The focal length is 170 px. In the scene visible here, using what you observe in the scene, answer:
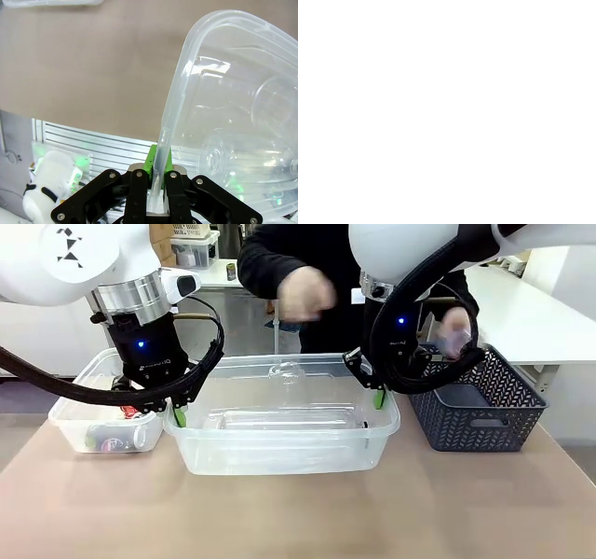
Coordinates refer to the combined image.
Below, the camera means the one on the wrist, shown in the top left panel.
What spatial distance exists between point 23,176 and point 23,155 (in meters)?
0.357

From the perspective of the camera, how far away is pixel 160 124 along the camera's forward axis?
373 millimetres

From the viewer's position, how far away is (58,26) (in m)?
0.283

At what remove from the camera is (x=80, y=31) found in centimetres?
29.2

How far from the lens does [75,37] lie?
0.969ft

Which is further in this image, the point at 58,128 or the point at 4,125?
the point at 4,125

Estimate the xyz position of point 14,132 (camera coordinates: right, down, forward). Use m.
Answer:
(-1.335, 0.181, 1.287)

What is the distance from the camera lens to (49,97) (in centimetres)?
33.6

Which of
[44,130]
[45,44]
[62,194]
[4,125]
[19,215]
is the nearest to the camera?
[45,44]

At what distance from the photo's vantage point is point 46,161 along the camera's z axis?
0.502 m

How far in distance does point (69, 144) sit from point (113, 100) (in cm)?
31.7

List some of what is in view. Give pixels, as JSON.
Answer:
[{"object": "big tub", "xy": [242, 93]}]

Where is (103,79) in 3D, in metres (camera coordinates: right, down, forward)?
(-0.094, -0.070, 0.332)

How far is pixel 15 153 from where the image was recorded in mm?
1371

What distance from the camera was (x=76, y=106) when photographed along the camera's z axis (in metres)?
0.348

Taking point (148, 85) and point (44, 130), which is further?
point (44, 130)

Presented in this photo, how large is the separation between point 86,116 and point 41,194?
0.883ft

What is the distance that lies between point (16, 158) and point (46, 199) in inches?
61.69
